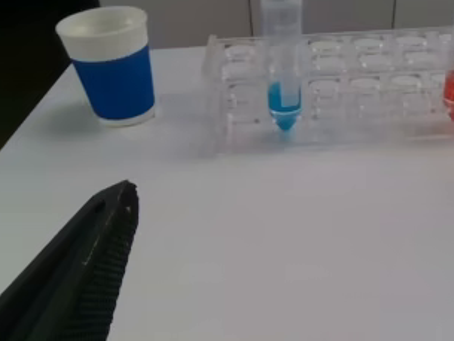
- Along whichever side is longest, how long is the blue-and-white paper cup at <97, 49> (mm)?
- I'd say 108 mm.
- Is the blue-and-white paper cup at <97, 49> small enough across to fit a 30 mm opening?
- no
- If I'm looking through this camera, how far away is the blue-and-white paper cup at <97, 49> (mm)?
- The blue-and-white paper cup at <97, 49> sits about 403 mm away.
